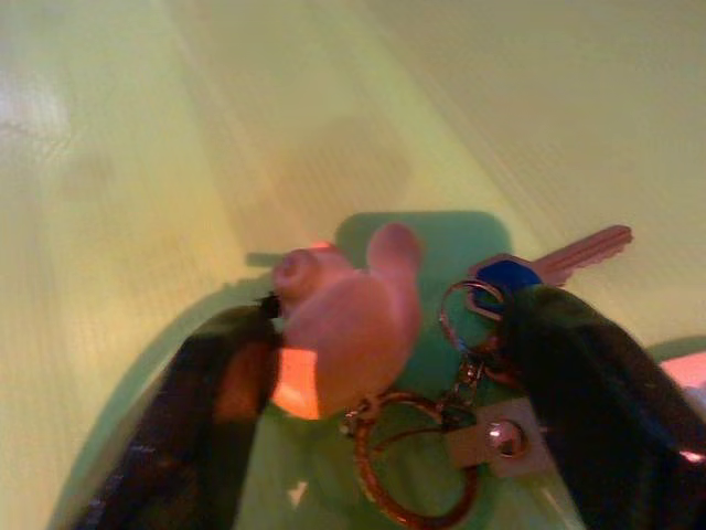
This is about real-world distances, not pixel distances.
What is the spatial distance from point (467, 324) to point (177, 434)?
82 millimetres

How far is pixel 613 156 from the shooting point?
0.15 meters

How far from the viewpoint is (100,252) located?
13.9cm

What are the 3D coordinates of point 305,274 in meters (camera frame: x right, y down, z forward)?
(-0.014, 0.002, 0.113)

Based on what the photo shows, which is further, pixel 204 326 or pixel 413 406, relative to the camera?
pixel 413 406

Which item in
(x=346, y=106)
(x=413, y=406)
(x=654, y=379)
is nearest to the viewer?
(x=654, y=379)

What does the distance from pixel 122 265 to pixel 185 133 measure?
0.05 m

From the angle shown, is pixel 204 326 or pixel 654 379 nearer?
pixel 654 379

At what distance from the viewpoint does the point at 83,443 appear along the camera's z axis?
0.12 m

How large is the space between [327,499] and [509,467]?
0.140 ft

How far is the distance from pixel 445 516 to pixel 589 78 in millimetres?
153

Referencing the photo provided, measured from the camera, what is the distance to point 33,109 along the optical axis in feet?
0.55

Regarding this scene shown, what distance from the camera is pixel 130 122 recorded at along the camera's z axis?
16.3cm

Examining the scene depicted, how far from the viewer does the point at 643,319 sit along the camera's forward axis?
4.77 inches

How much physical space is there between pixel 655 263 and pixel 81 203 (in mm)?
182

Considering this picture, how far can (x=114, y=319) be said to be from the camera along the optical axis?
5.09 inches

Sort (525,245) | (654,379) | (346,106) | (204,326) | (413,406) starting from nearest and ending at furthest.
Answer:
(654,379) → (204,326) → (413,406) → (525,245) → (346,106)

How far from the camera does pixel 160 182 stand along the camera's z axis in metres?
0.15

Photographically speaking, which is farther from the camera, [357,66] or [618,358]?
[357,66]

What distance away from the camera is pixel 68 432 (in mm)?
116

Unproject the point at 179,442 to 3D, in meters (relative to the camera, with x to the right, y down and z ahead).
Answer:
(-0.025, 0.024, 0.061)

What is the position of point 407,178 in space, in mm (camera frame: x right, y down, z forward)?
(16, -29, 147)

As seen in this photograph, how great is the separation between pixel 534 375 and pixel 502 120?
0.10 meters
